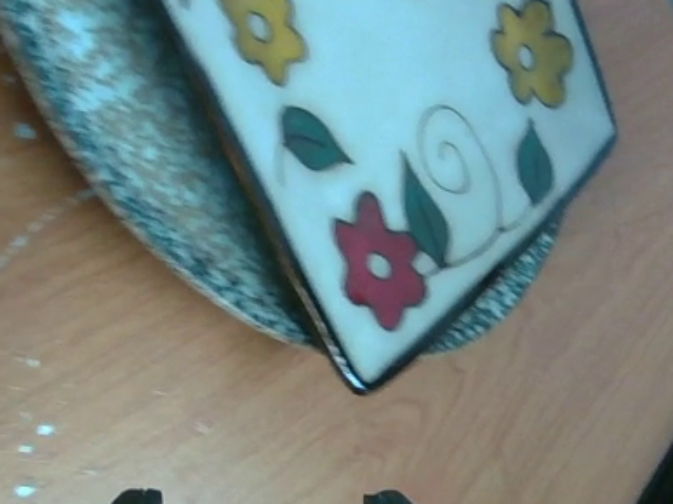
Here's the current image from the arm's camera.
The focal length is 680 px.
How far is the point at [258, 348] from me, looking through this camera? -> Roughly 21.5 cm.
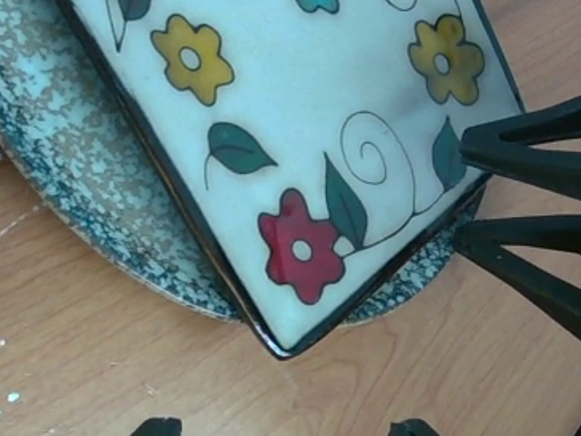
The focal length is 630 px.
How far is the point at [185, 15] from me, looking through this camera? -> Roughly 23.0 cm.
